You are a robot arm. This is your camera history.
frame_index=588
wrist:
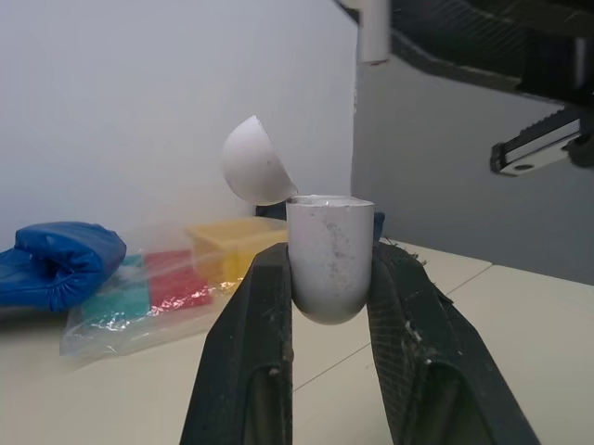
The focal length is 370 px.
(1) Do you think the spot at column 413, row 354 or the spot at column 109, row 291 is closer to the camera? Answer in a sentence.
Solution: The spot at column 413, row 354 is nearer.
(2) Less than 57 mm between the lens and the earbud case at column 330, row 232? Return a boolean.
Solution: False
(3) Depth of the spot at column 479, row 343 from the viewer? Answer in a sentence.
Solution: I'd estimate 63 mm.
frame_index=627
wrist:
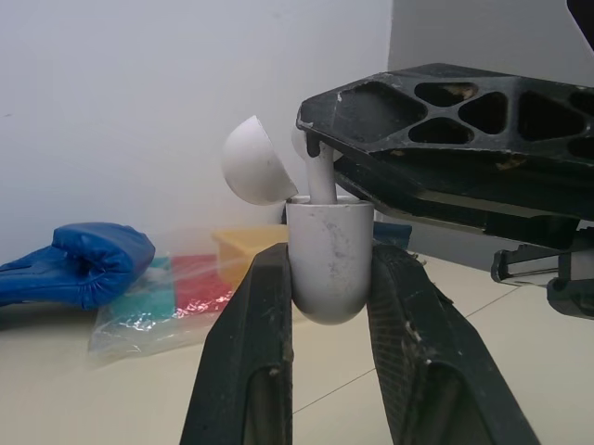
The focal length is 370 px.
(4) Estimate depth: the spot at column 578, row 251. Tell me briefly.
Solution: 93 mm or so.
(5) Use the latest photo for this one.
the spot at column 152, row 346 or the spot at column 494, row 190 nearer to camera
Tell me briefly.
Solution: Going with the spot at column 494, row 190.
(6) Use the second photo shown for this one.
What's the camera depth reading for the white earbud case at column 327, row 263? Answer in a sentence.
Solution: I'd estimate 79 mm.
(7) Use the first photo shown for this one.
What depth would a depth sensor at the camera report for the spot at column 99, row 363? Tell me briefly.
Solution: About 351 mm.
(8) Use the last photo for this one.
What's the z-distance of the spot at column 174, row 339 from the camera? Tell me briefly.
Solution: 397 mm or so.
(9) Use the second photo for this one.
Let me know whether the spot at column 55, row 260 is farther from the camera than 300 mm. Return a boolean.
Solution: True
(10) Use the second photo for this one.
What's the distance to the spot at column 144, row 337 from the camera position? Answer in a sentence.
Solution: That's 383 mm.
